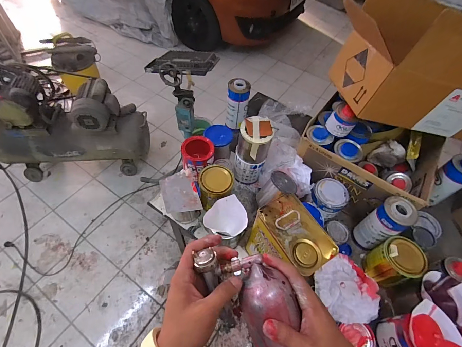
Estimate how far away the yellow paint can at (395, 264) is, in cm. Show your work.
Edge pixels: (373, 279), (420, 247)
Real size ≈ 15.8 cm
Size in pixels = √((420 − 373)² + (279 − 247)²) = 57 px
Focal length ≈ 240 px
Depth = focal length × real size / size in pixels = 240 × 15.8 / 57 = 66.5 cm
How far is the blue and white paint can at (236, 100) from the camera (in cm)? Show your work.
Edge pixels: (239, 77), (237, 130)
Real size ≈ 20.3 cm
Size in pixels = √((239 − 237)² + (130 − 77)²) = 53 px
Depth = focal length × real size / size in pixels = 240 × 20.3 / 53 = 91.9 cm
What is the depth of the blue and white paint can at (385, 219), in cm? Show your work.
Edge pixels: (356, 243), (412, 203)
Real size ≈ 19.8 cm
Size in pixels = √((412 − 356)² + (243 − 203)²) = 69 px
Depth = focal length × real size / size in pixels = 240 × 19.8 / 69 = 68.9 cm
